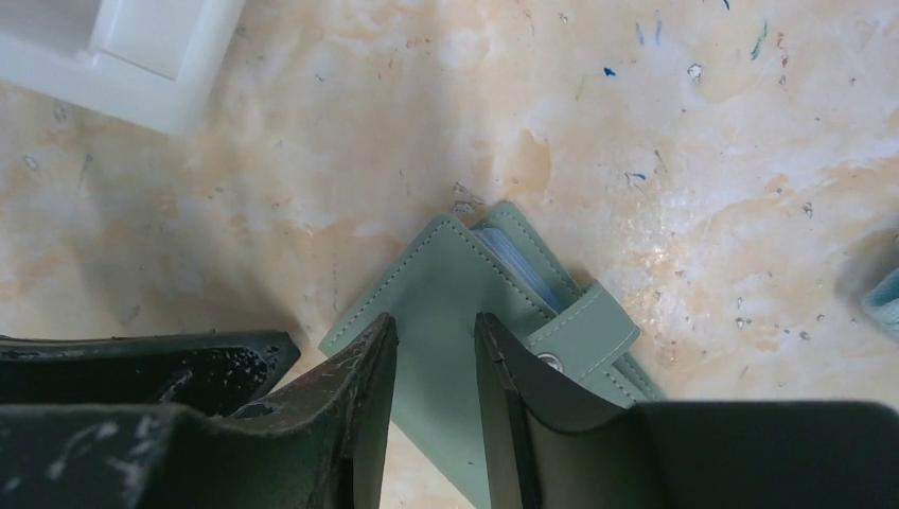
Check whether the light blue towel seen at (878,301) lies right of the TCP. Yes.
